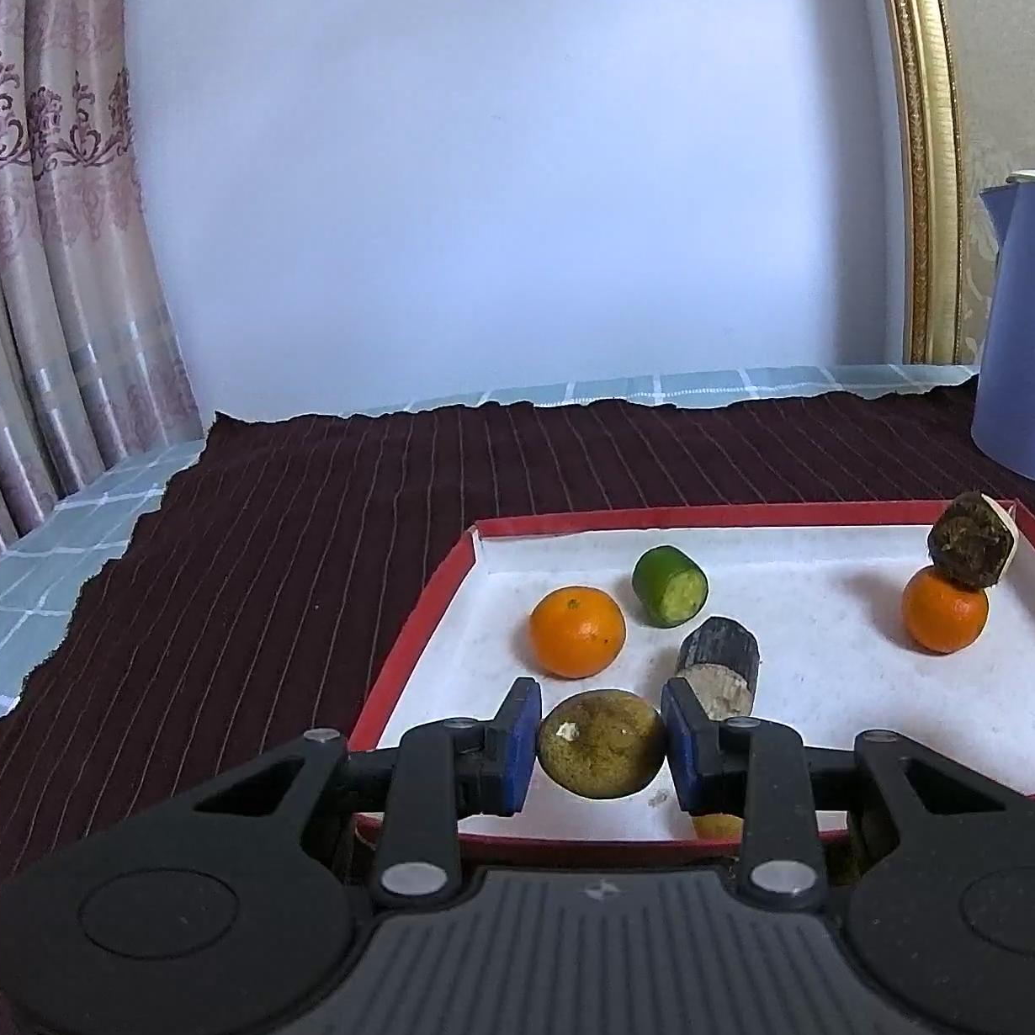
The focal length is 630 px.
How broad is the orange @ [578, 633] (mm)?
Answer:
42 millimetres
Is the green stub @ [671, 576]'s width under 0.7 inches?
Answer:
No
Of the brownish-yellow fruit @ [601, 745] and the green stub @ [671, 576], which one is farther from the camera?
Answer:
The green stub
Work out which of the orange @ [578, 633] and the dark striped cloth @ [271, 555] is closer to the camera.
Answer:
The orange
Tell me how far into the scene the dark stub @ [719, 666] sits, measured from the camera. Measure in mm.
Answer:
229 millimetres
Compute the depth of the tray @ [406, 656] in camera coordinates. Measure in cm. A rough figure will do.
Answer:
26 centimetres
